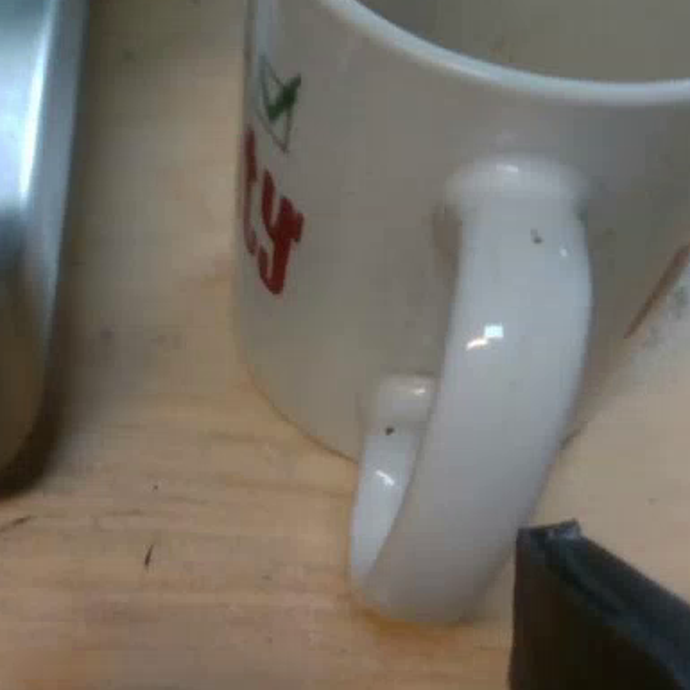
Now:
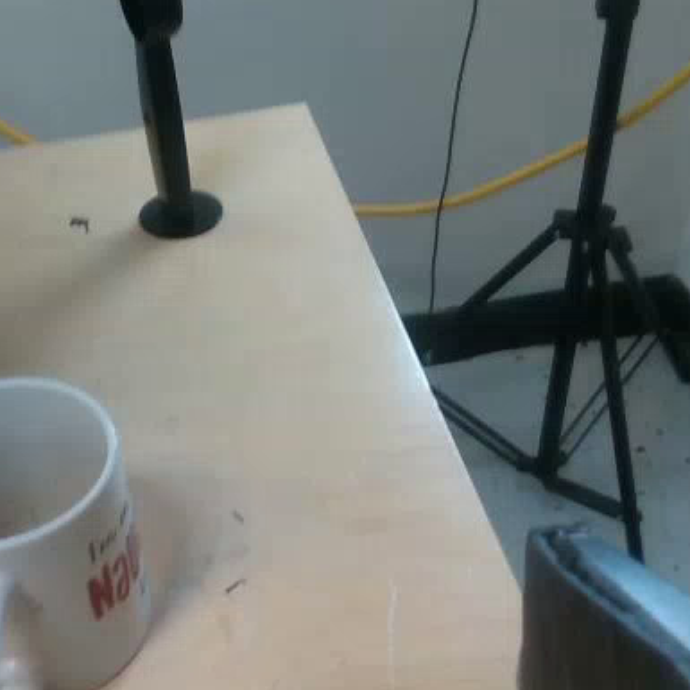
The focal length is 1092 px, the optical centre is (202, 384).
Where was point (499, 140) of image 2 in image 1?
out of view
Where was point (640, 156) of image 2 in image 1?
out of view
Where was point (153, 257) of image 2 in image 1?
out of view
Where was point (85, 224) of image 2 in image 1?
out of view
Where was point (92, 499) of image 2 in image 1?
out of view
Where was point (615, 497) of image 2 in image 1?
out of view
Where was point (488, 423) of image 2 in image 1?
hidden
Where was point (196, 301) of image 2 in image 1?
out of view
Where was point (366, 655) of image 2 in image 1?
out of view
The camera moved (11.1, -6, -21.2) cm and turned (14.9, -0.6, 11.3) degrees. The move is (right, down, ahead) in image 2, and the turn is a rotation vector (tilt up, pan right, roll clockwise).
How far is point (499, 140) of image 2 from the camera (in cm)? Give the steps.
Match in image 1: out of view, so can't triangulate
Depth: about 143.2 cm
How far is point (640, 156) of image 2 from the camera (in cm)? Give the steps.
Match in image 1: out of view, so can't triangulate
Depth: about 150.2 cm
